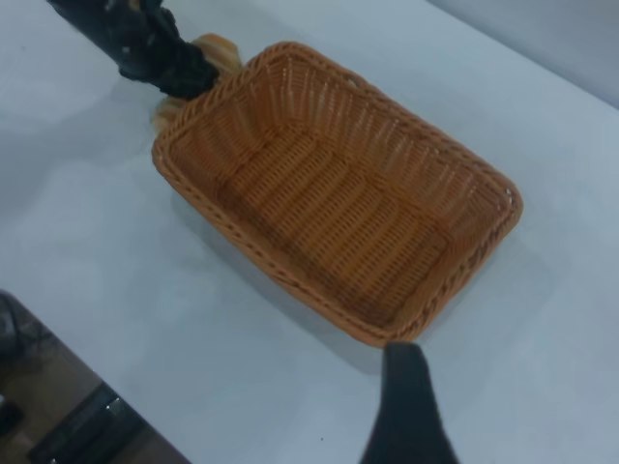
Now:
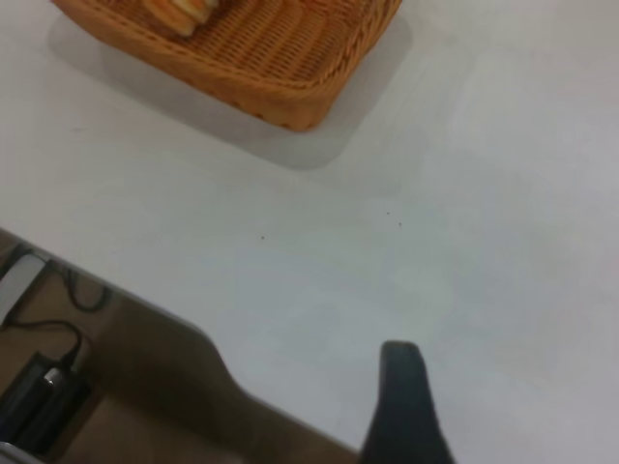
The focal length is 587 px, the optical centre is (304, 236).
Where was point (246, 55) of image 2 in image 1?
[339, 249]
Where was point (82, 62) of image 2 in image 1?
[196, 226]
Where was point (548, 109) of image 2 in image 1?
[618, 355]
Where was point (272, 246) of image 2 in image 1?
[329, 448]
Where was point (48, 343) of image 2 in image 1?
hidden
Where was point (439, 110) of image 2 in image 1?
[510, 335]
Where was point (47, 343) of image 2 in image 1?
hidden
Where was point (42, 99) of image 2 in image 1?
[156, 257]
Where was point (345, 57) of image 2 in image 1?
[425, 311]
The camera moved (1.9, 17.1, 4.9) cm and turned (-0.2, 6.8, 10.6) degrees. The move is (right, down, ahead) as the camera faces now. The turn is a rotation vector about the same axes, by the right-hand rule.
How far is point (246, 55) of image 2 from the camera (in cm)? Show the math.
Same point in image 1: (339, 249)
Lens distortion: small
Corrected for the turn = (339, 249) rotated by (0.2, -6.8, -10.6) degrees = (271, 247)
Disparity in y = 247 - 55 = 192 px
Pixels from centre = 247 - 236 = 11 px
Depth = (focal length · move down - pixels from centre · move ahead) / disparity = (587 · 17.1 - 11 · 4.9) / 192 = (10037.7 - 53.9) / 192 = 9983.8 / 192 = 52.0 cm
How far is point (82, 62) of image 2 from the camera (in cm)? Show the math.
Same point in image 1: (196, 226)
Lens distortion: small
Corrected for the turn = (196, 226) rotated by (0.2, -6.8, -10.6) degrees = (122, 251)
Disparity in y = 251 - 62 = 189 px
Pixels from centre = 251 - 236 = 15 px
Depth = (focal length · move down - pixels from centre · move ahead) / disparity = (587 · 17.1 - 15 · 4.9) / 189 = (10037.7 - 73.5) / 189 = 9964.2 / 189 = 52.7 cm
